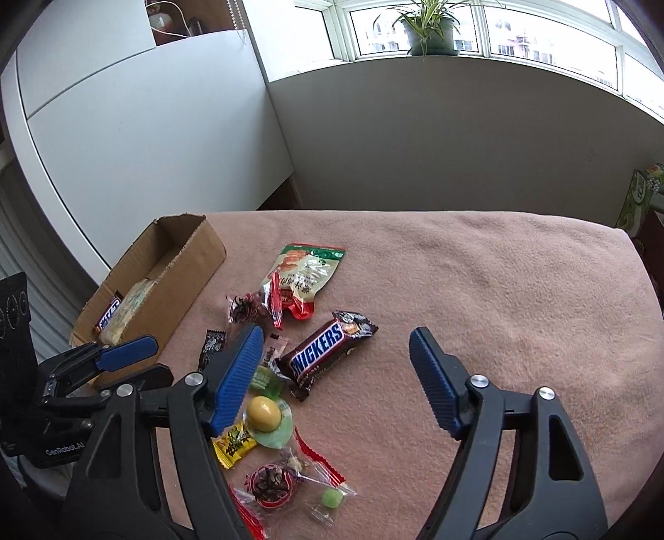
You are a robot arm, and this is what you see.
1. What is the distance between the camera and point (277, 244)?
about 0.320 metres
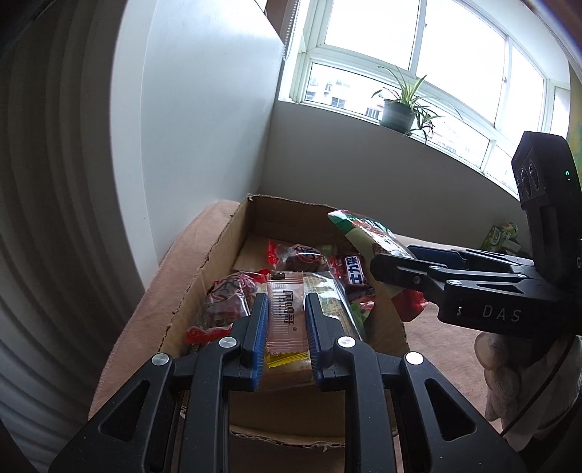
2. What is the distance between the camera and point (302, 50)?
about 0.984 metres
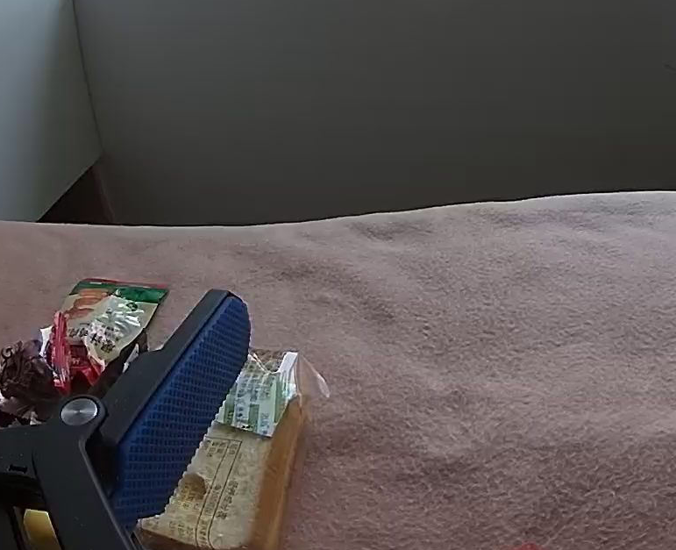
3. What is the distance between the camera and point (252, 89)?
about 0.760 metres
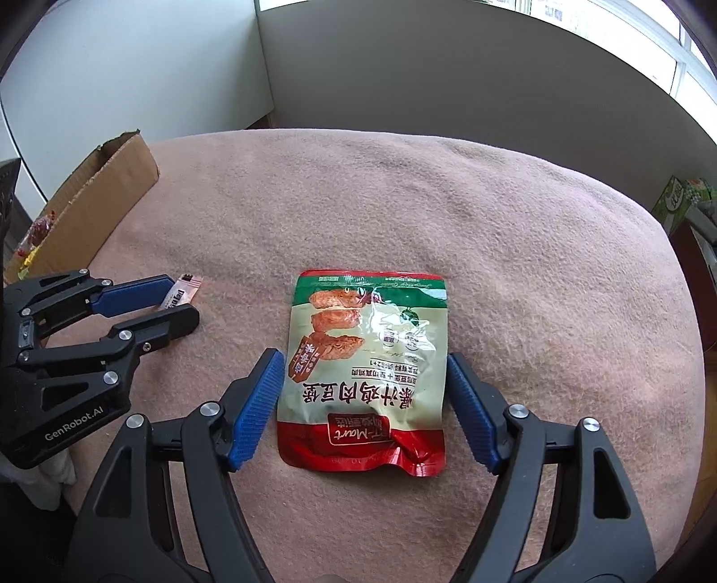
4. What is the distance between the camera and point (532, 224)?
about 0.158 metres
